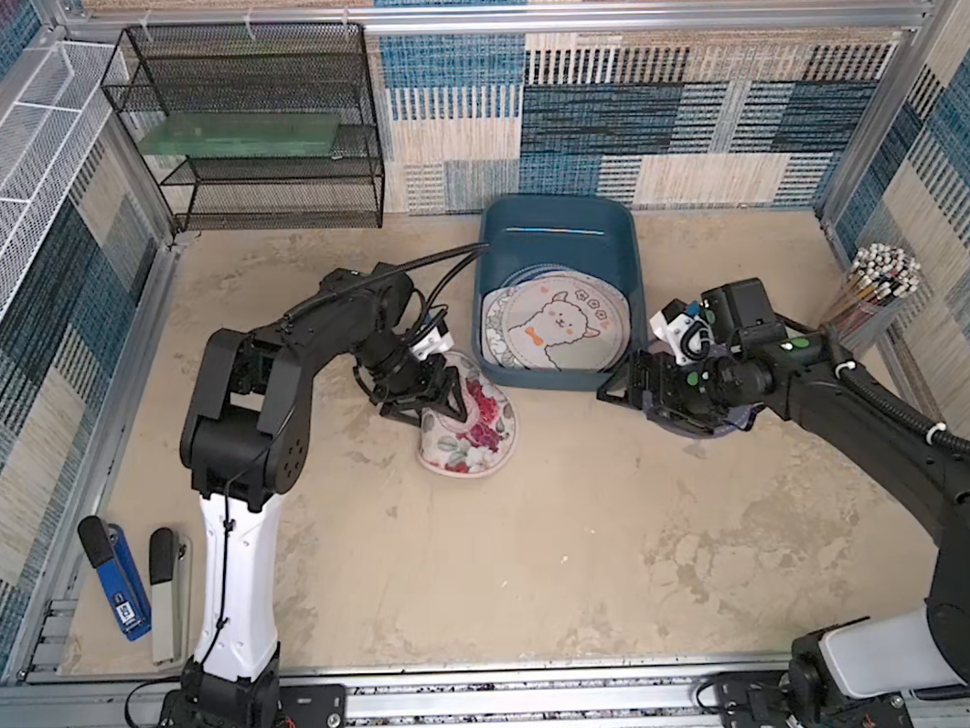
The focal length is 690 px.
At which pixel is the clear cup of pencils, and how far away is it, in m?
(882, 275), 0.899 m
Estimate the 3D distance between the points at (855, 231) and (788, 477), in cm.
51.0
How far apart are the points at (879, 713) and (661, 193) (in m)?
0.807
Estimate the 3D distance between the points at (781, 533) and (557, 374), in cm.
35.1
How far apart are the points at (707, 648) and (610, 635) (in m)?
0.111
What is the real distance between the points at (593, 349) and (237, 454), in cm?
59.1
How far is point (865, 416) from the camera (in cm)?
55.1
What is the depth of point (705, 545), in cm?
87.1
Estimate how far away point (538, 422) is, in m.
0.979
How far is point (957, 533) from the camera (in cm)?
44.5
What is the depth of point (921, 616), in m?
0.518
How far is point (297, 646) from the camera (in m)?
0.804
